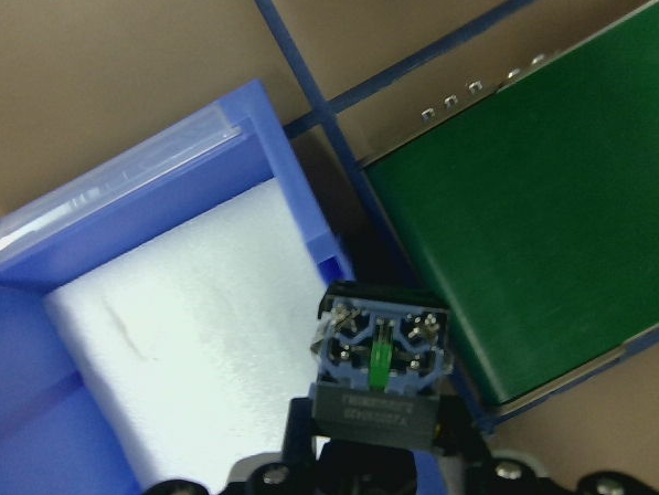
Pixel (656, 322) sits 27.1 cm from the camera.
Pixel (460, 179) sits 26.4 cm from the camera.
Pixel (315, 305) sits 31.9 cm from the camera.
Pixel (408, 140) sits 26.3 cm from the camera.
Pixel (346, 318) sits 16.1 cm from the camera.
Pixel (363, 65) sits 32.7 cm from the camera.
